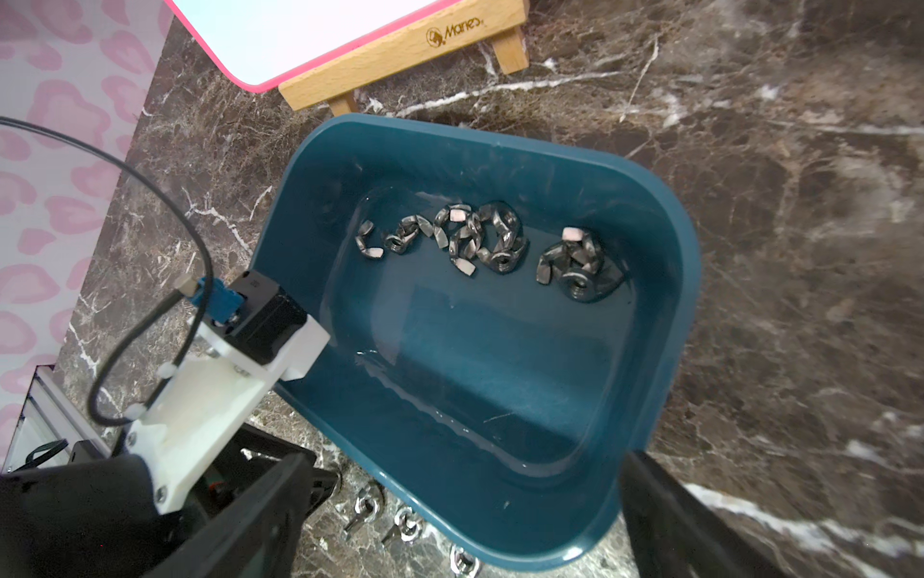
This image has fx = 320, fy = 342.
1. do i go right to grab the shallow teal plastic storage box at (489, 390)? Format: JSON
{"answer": true}
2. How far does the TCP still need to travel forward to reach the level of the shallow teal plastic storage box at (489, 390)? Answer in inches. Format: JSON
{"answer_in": 3.7}
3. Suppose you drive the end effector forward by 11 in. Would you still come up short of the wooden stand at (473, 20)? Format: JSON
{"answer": false}
